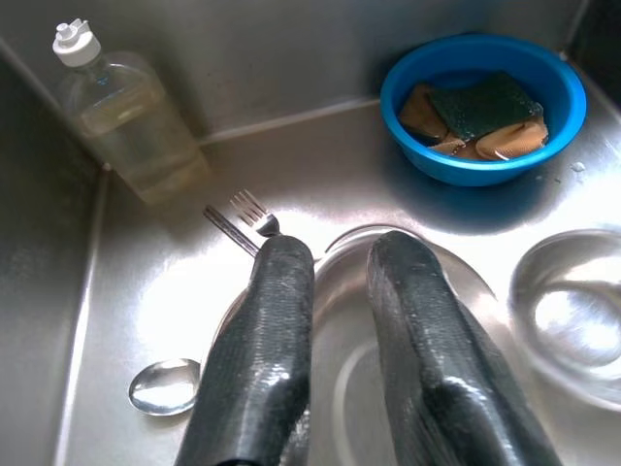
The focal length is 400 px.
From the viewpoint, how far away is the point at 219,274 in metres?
0.329

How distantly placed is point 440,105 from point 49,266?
35.8cm

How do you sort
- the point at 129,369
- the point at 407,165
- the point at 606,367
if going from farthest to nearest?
1. the point at 407,165
2. the point at 129,369
3. the point at 606,367

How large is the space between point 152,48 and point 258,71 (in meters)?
0.091

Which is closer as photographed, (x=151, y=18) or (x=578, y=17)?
(x=151, y=18)

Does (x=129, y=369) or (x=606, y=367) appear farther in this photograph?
(x=129, y=369)

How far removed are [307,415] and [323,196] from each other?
0.993ft

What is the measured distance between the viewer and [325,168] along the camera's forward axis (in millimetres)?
371

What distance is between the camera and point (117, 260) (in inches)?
13.77

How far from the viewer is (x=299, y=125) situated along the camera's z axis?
0.403m

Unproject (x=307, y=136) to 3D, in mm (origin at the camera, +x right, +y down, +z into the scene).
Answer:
(-6, -96, 394)

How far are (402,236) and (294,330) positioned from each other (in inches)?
1.63

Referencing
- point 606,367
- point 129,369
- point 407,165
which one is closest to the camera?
point 606,367

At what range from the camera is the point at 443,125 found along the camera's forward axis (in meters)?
0.341

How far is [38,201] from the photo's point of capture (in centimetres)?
30.4

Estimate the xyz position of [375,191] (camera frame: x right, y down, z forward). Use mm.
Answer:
(57, -35, 349)

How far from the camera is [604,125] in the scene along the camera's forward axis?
1.115 ft

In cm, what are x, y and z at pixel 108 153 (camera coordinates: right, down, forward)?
(-17.2, -6.5, 32.2)

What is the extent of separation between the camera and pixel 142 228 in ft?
1.197

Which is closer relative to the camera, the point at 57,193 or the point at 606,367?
the point at 606,367

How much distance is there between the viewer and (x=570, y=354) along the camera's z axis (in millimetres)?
260

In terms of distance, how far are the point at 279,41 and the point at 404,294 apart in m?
0.321
